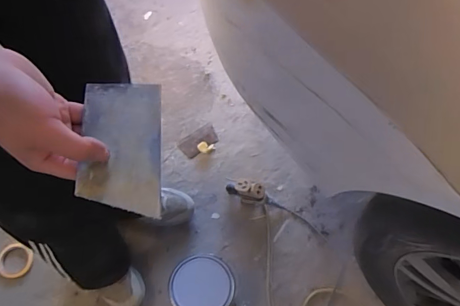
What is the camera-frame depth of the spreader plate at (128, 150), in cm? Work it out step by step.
Edges: (118, 83), (118, 208)
Physical span parallel to the image plane ≈ 11.8 cm
Span in the image = 208 - 83 = 125 px
Focal length ≈ 400 px
Distance from the camera = focal length * physical span / span in the image = 400 * 11.8 / 125 = 37.8 cm
